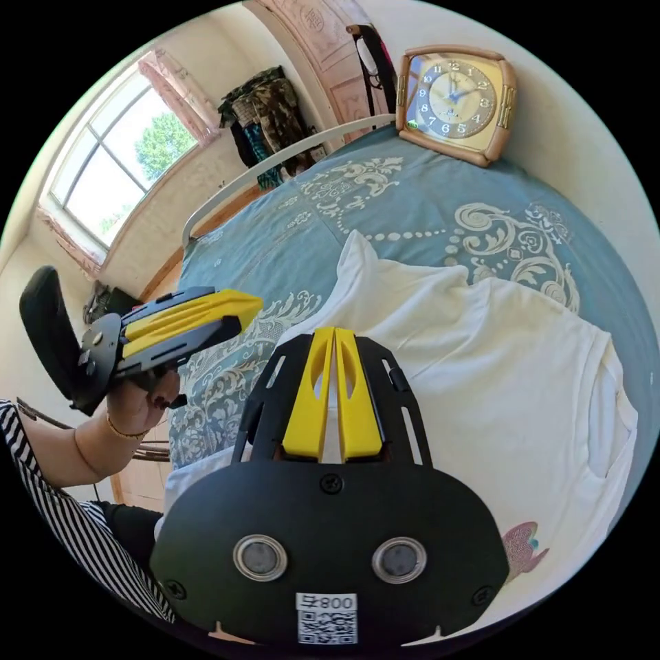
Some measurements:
Subtracting the depth of the surface at (x=454, y=438) from that of the surface at (x=186, y=207) gives 1620mm.
The surface at (x=162, y=287) sits 2264mm from the camera.
From the viewpoint of this photo, the surface at (x=338, y=206) is 362mm away.
